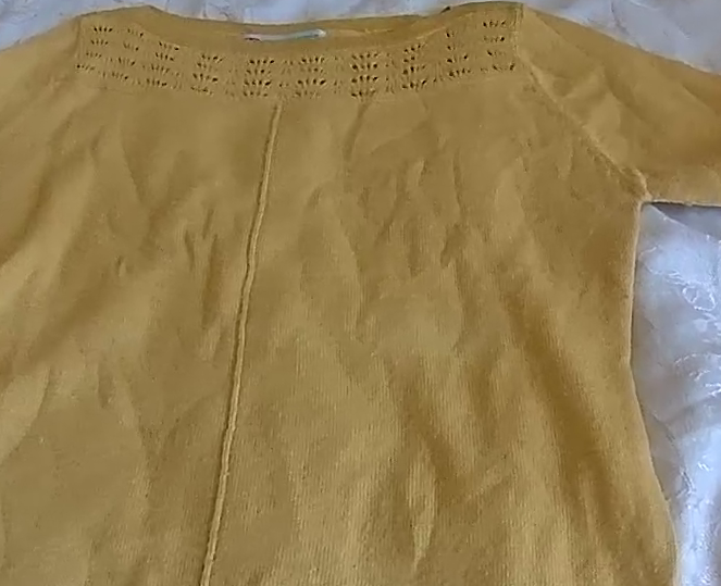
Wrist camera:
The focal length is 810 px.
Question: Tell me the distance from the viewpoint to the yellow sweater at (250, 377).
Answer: 359 millimeters

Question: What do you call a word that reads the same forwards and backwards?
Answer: A word that reads the same in both directions is called a palindrome.

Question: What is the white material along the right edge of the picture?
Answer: It is a white, shiny fabric with a subtle raised pattern.

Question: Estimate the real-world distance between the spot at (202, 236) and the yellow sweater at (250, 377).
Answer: 91 millimeters

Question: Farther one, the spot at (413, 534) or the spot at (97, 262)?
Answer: the spot at (97, 262)

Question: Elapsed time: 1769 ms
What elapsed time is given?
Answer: The elapsed time given is 1769 ms.

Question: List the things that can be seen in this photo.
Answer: A mustard-yellow knit sweater with a pale label at its neckline and a white patterned fabric underneath it are in view.

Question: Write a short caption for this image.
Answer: A mustard-yellow knit top with an openwork neckline lies spread out on white fabric.

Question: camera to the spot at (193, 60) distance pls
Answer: 511 millimeters

